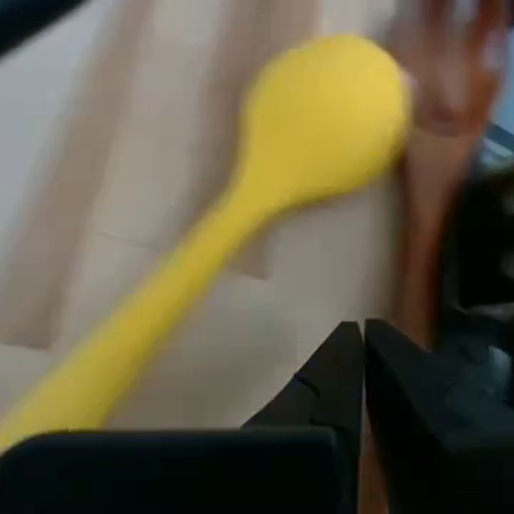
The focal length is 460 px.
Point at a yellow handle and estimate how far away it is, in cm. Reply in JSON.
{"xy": [70, 401], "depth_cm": 8.7}
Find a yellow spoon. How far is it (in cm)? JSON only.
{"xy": [324, 123], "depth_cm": 11.9}
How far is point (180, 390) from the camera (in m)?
0.103
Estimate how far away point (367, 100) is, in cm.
12.4
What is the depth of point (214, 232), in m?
0.105
